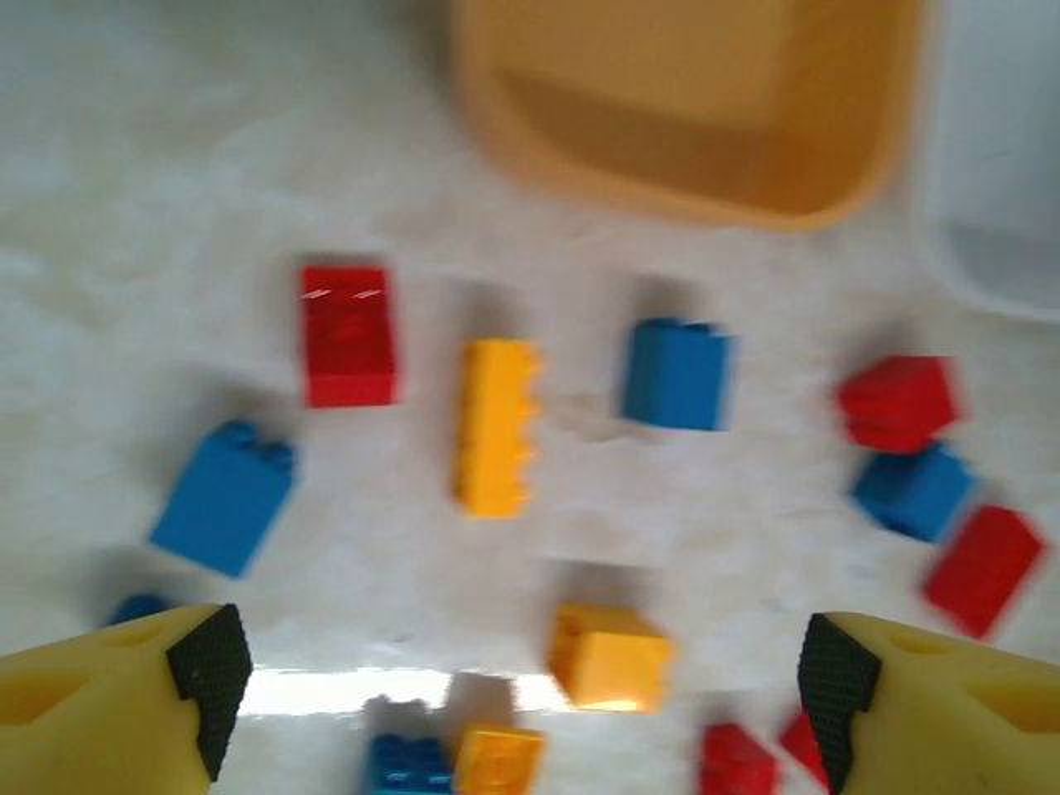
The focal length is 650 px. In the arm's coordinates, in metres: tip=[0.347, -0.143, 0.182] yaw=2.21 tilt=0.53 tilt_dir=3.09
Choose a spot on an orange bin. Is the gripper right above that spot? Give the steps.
Orange bin: at (726, 111)
Spot straight below the gripper: (373, 468)
Gap right in the image: about 0.148 m
Gap up in the image: about 0.148 m
Image right, in the arm's axes = (cos(yaw), sin(yaw)) = (cos(2.21), sin(2.21)) = (-0.597, 0.803)
Image up, in the arm's axes = (-sin(yaw), cos(yaw)) = (-0.803, -0.597)
Move = gap right * image right + gap up * image up = 0.148 * (-0.597, 0.803) + 0.148 * (-0.803, -0.597) = (-0.207, 0.030) m
New position = tip + move = (0.347, -0.143) + (-0.207, 0.030) = (0.140, -0.113) m
Length of the move = sqrt((-0.207)^2 + 0.030^2) = 0.209 m
Lined up (within 0.02 m)? 0.209 >= 0.02, so no
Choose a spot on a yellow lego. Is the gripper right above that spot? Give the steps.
Yellow lego: at (499, 365)
Spot straight below the gripper: (373, 468)
Gap right in the image: about 0.040 m
Gap up in the image: about 0.039 m
Image right, in the arm's axes = (cos(yaw), sin(yaw)) = (cos(2.21), sin(2.21)) = (-0.597, 0.803)
Image up, in the arm's axes = (-sin(yaw), cos(yaw)) = (-0.803, -0.597)
Move = gap right * image right + gap up * image up = 0.040 * (-0.597, 0.803) + 0.039 * (-0.803, -0.597) = (-0.055, 0.009) m
New position = tip + move = (0.347, -0.143) + (-0.055, 0.009) = (0.292, -0.134) m
Length of the move = sqrt((-0.055)^2 + 0.009^2) = 0.056 m
Lined up (within 0.02 m)? 0.056 >= 0.02, so no
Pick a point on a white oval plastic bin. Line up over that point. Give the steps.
White oval plastic bin: at (987, 161)
Spot straight below the gripper: (373, 468)
Gap right in the image: about 0.304 m
Gap up in the image: about 0.143 m
Image right, in the arm's axes = (cos(yaw), sin(yaw)) = (cos(2.21), sin(2.21)) = (-0.597, 0.803)
Image up, in the arm's axes = (-sin(yaw), cos(yaw)) = (-0.803, -0.597)
Move = gap right * image right + gap up * image up = 0.304 * (-0.597, 0.803) + 0.143 * (-0.803, -0.597) = (-0.296, 0.159) m
New position = tip + move = (0.347, -0.143) + (-0.296, 0.159) = (0.051, 0.016) m
Length of the move = sqrt((-0.296)^2 + 0.159^2) = 0.336 m
Lined up before moving (within 0.02 m)? 0.336 >= 0.02, so no
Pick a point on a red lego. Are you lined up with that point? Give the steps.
Red lego: at (996, 550)
Spot straight below the gripper: (373, 468)
Gap right in the image: about 0.305 m
Gap up in the image: about -0.054 m
Image right, in the arm's axes = (cos(yaw), sin(yaw)) = (cos(2.21), sin(2.21)) = (-0.597, 0.803)
Image up, in the arm's axes = (-sin(yaw), cos(yaw)) = (-0.803, -0.597)
Move = gap right * image right + gap up * image up = 0.305 * (-0.597, 0.803) + (-0.054) * (-0.803, -0.597) = (-0.139, 0.277) m
New position = tip + move = (0.347, -0.143) + (-0.139, 0.277) = (0.208, 0.134) m
Length of the move = sqrt((-0.139)^2 + 0.277^2) = 0.310 m
Lined up (within 0.02 m)? 0.310 >= 0.02, so no
